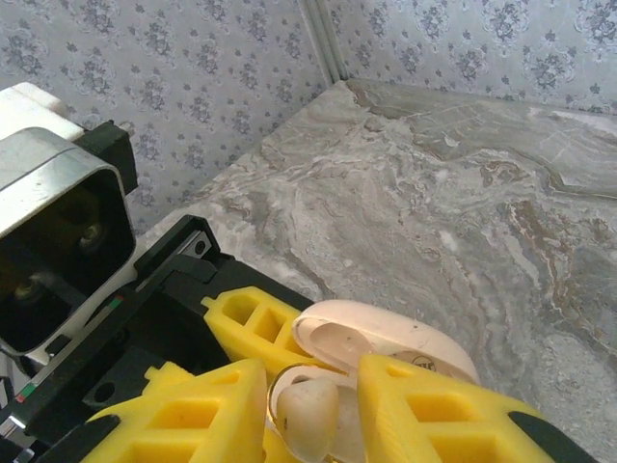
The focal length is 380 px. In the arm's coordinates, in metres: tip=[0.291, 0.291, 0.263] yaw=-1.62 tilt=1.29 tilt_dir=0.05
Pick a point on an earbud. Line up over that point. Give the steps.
Earbud: at (307, 420)
Going straight down, the gripper lands at: (323, 387)
Error right in the image ≈ -0.005 m
Error up in the image ≈ -0.008 m
Image right, in the arm's axes = (cos(yaw), sin(yaw)) = (cos(-1.62), sin(-1.62)) = (-0.049, -0.999)
Image up, in the arm's axes = (-sin(yaw), cos(yaw)) = (0.999, -0.049)
Move = error right × image right + error up × image up = -0.005 × (-0.049, -0.999) + (-0.008) × (0.999, -0.049) = (-0.008, 0.005) m
New position = tip + move = (0.291, 0.291) + (-0.008, 0.005) = (0.283, 0.296) m
Distance to move = √((-0.008)² + 0.005²) = 0.009 m
Lined up before moving (within 0.02 m)? 0.009 < 0.02, so yes
